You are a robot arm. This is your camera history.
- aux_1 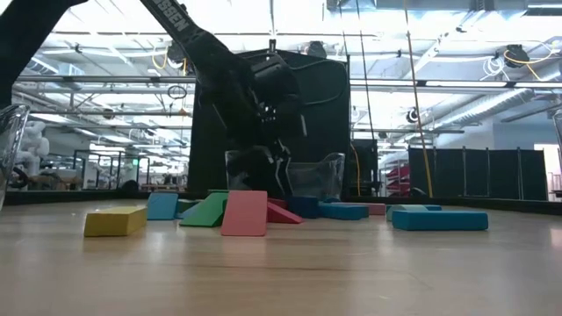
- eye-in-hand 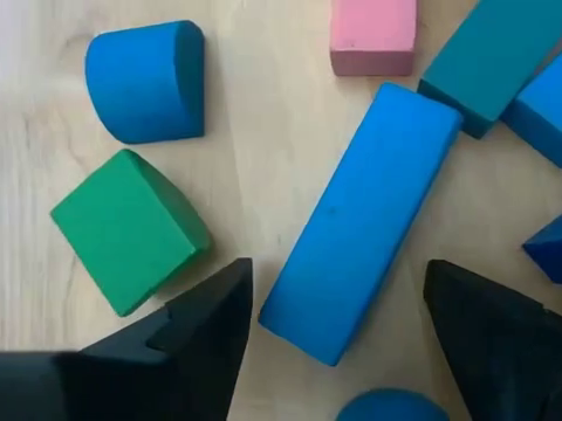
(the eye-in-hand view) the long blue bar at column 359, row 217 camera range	9.8 cm
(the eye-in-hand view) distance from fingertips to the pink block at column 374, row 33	7.0 cm
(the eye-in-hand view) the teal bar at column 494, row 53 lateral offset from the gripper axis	right by 3.9 cm
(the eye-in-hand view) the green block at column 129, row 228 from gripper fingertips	6.1 cm
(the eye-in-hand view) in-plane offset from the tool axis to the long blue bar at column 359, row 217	right by 0.3 cm, then up by 2.1 cm
